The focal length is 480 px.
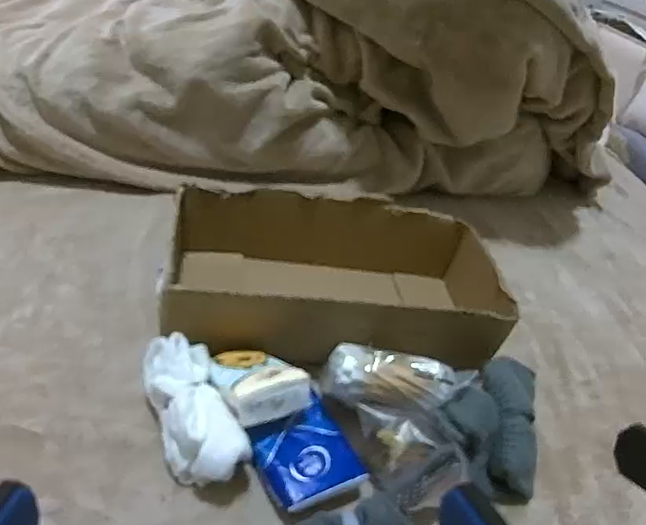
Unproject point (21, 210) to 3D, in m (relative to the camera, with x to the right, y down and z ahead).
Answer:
(-0.304, -0.067, 0.428)

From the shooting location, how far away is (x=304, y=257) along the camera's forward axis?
42.6cm

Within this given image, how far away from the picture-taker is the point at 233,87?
0.457 meters

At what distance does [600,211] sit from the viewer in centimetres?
77.4

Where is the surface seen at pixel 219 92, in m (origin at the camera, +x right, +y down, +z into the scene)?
(-0.095, -0.172, 0.452)

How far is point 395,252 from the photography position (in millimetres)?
435

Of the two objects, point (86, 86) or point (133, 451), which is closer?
point (133, 451)

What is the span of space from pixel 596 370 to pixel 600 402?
44 mm

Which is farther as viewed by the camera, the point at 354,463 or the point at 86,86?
the point at 86,86

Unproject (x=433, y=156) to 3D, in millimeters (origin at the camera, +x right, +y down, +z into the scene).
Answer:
(137, -131, 573)

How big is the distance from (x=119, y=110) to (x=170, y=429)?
1.144ft

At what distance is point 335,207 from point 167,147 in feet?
0.653

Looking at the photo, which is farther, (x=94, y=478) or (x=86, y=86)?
(x=86, y=86)

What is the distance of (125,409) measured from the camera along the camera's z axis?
0.273 meters

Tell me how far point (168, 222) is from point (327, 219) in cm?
15.6

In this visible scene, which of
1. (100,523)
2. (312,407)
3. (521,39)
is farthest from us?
(521,39)

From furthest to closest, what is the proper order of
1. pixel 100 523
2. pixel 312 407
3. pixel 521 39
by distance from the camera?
1. pixel 521 39
2. pixel 312 407
3. pixel 100 523

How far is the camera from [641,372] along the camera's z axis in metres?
0.434

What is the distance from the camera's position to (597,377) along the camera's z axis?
0.406 m

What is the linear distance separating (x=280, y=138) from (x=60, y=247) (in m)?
0.246

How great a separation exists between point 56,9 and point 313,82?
15.95 inches

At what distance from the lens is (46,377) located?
0.275 m

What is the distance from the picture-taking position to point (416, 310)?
0.316m
